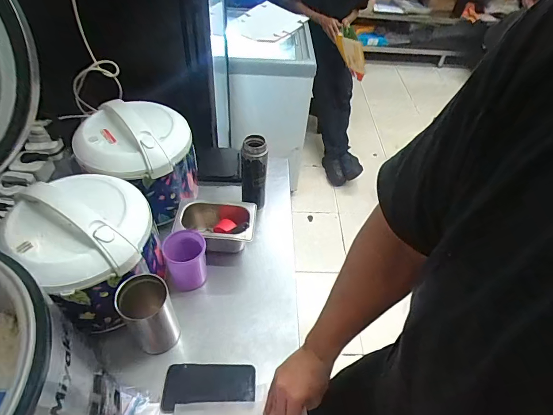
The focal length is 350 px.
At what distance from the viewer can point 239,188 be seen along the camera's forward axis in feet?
3.35

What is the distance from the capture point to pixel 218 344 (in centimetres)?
71.1

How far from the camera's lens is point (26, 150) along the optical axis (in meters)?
0.98

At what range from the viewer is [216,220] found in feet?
2.87

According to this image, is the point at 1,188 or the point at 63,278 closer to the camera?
the point at 63,278

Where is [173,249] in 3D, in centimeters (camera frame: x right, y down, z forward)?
(-21.6, 8.9, 74.3)

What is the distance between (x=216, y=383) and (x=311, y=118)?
199.0 centimetres

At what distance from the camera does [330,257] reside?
6.182ft

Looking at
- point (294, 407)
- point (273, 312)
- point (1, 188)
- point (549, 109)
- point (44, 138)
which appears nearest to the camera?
point (549, 109)

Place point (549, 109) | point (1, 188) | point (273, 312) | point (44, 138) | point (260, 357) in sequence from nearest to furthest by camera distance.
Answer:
point (549, 109) → point (260, 357) → point (273, 312) → point (1, 188) → point (44, 138)

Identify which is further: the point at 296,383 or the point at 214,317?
the point at 214,317

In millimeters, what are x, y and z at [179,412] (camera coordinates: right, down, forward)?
(-170, 361, 622)

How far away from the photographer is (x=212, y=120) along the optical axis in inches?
61.58

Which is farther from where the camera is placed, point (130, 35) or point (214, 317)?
point (130, 35)

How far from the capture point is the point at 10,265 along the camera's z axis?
1.470 feet

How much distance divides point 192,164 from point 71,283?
417mm

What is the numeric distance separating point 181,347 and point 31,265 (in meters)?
0.31

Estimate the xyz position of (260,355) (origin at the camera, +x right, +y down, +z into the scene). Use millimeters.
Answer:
(-31, 293, 698)

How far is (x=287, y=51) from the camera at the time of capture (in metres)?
1.74

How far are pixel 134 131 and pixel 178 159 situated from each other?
10.8 centimetres

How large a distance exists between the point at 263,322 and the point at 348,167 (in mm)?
1580

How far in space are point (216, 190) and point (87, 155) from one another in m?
0.36

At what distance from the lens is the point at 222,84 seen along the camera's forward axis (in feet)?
4.92
